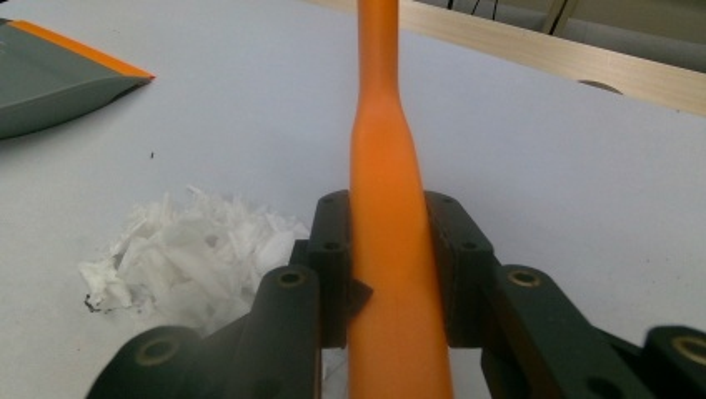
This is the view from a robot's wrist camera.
Behind the brush handle @ (383, 192), at a greater camera distance, sits the spot at pixel (475, 130), by 5.7 inches.
The spot at pixel (30, 17) sits 13.6 inches from the camera.
The spot at pixel (365, 175) is at a depth of 4.1 inches.
Out of the spot at pixel (155, 22) and the spot at pixel (568, 160), the one further from the camera is the spot at pixel (155, 22).
The estimated depth of the spot at pixel (320, 27) from the camera is 12.8 inches.
The distance separating the spot at pixel (155, 22) and the brush handle @ (383, 192) is roughly 13.7 inches.
